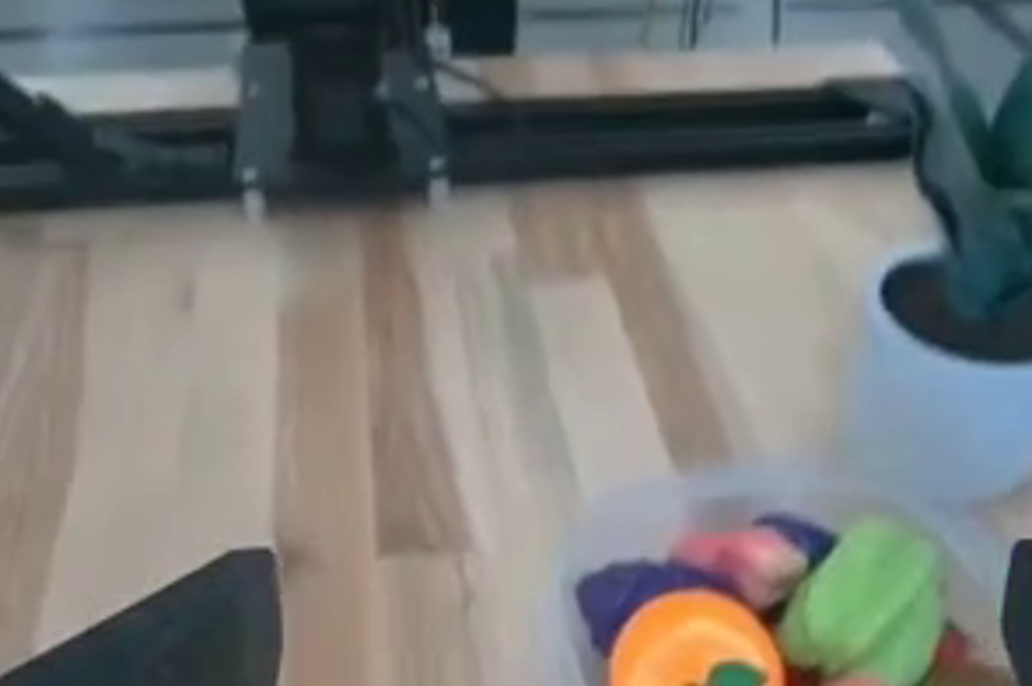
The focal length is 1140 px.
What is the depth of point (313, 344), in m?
0.563
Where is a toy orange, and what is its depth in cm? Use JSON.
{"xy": [694, 670], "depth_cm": 33.1}
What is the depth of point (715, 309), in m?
0.594
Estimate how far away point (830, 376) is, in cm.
55.7
